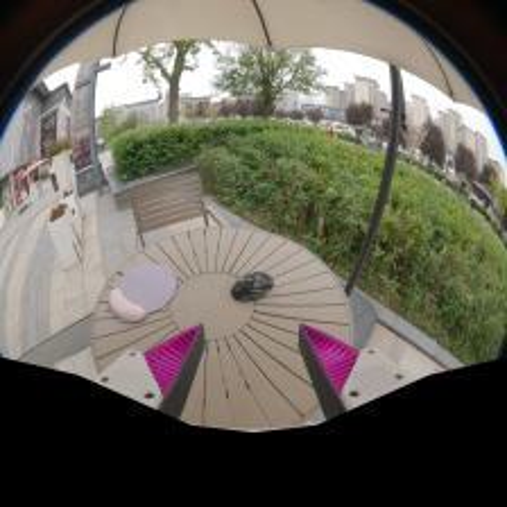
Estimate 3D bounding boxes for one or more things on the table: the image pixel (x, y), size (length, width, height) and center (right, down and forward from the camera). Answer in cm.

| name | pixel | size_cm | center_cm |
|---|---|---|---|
| purple mouse pad | [141, 290] | [22.3, 22.2, 2.8] | [-35.3, 11.7, 54.7] |

